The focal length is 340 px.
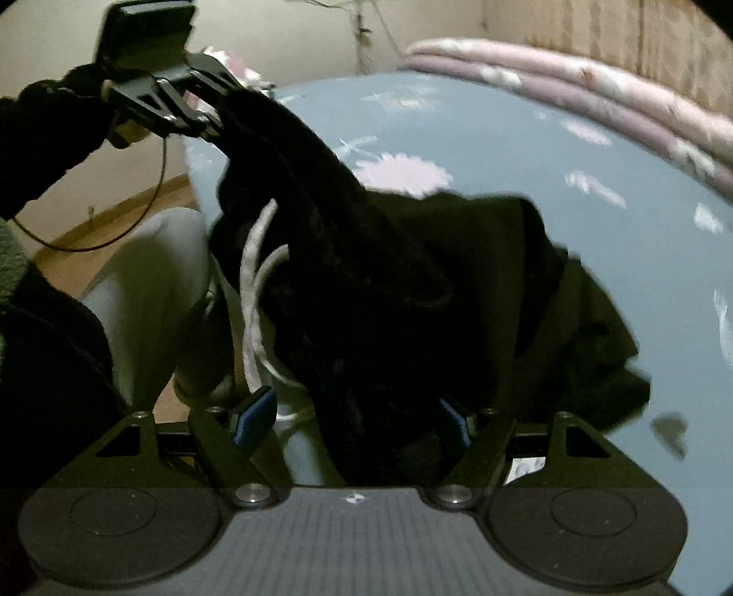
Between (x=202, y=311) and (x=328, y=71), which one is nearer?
(x=202, y=311)

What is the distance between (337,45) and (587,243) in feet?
6.85

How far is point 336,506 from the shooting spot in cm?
5.3

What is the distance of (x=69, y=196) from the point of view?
1.41m

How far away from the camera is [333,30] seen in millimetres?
1562

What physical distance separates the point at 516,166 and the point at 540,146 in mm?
148

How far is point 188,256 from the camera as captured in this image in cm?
42.5

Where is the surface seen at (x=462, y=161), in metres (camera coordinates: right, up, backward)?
(0.167, 0.235, -0.475)

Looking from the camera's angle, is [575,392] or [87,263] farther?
[87,263]

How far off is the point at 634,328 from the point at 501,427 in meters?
0.26

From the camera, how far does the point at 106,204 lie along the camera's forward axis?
5.214ft

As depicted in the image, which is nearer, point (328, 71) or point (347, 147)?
point (347, 147)

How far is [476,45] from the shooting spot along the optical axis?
105.5cm

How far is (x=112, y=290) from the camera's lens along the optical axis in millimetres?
335

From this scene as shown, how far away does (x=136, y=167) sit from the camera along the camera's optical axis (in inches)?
62.02

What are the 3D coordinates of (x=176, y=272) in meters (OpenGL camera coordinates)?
(-0.230, 0.055, -0.404)

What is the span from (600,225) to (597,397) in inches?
11.02
